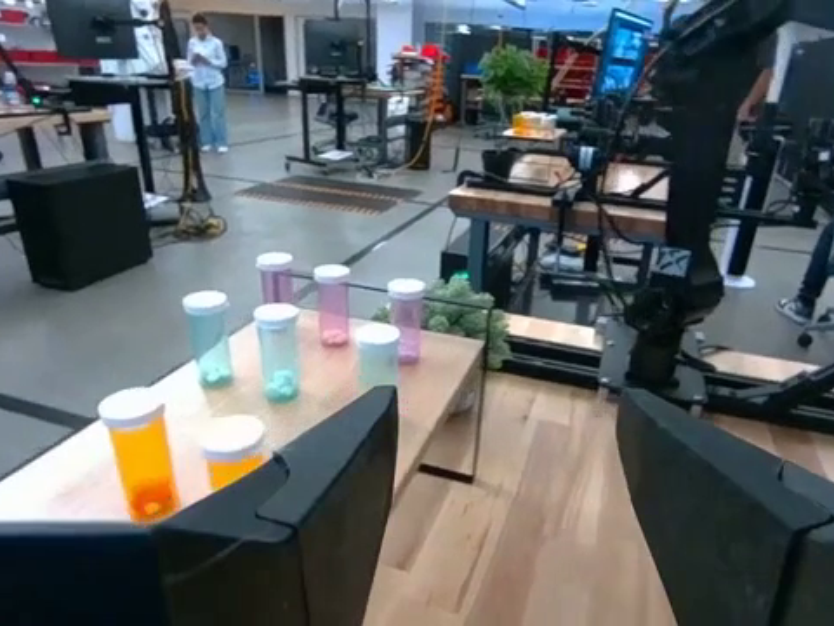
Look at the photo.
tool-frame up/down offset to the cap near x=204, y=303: down 6cm
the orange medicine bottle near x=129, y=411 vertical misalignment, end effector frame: down 7cm
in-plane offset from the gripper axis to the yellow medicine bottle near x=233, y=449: left 11cm, down 8cm
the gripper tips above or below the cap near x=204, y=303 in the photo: below
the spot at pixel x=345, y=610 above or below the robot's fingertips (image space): below
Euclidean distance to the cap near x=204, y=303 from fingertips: 32cm
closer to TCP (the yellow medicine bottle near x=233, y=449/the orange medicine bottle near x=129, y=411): the yellow medicine bottle
